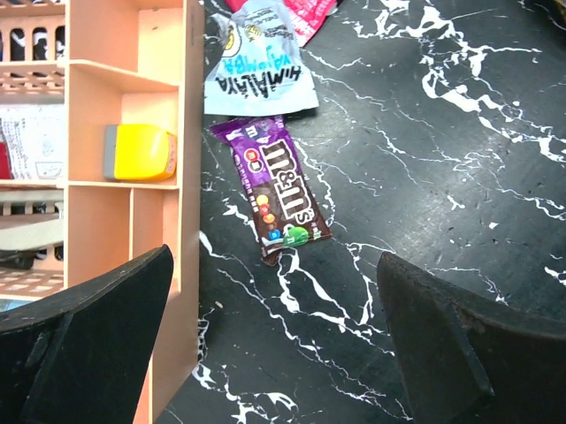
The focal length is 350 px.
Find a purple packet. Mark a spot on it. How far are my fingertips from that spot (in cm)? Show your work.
Where the fingertips would meet: at (272, 258), depth ≈ 14.9 cm
Purple packet: at (287, 216), depth ≈ 28.0 cm
Forward = object depth - fingertip depth = 28.0 - 14.9 = 13.1 cm
Right of the fingertips ≈ 1.1 cm
Down from the fingertips ≈ -1.7 cm
Distance = √(forward² + right² + down²) = √(13.1² + 1.1² + (-1.7)²) = 13.3 cm
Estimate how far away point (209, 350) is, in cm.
31.3
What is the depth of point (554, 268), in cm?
27.3
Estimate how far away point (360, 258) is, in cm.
29.3
